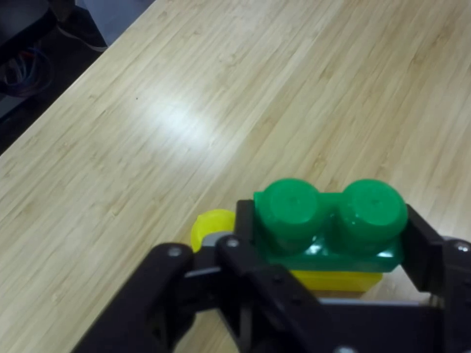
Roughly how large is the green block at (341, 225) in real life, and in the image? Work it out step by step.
Actual size ≈ 5.7 cm
Opposite edges: (255, 225), (404, 226)
Apparent size = √((404 - 255)² + (226 - 225)²) = 149 px
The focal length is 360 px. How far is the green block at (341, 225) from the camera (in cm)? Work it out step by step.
Distance = focal length × actual size / apparent size = 360 × 5.7 / 149 = 13.8 cm
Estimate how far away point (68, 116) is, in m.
0.28
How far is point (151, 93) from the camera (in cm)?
28.2
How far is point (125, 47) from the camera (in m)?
0.30
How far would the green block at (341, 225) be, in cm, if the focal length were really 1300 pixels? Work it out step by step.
Distance = focal length × actual size / apparent size = 1300 × 5.7 / 149 = 49.7 cm
